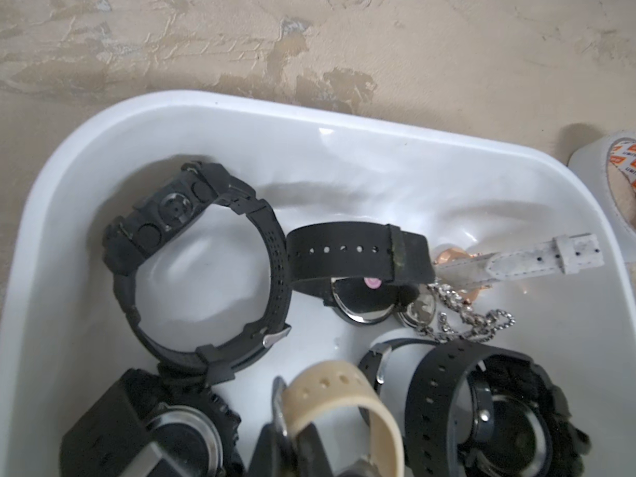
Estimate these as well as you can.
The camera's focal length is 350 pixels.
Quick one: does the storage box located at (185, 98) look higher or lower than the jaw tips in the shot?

Higher.

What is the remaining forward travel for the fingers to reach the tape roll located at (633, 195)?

8.1 in.

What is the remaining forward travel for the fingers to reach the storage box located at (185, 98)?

2.3 in.

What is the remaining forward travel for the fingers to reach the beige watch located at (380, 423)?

0.4 in.

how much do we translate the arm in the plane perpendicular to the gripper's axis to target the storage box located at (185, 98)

Left 1.3 in, up 3.0 in.

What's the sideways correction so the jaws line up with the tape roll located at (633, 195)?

Right 11.0 in.

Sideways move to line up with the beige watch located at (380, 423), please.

Right 1.1 in.

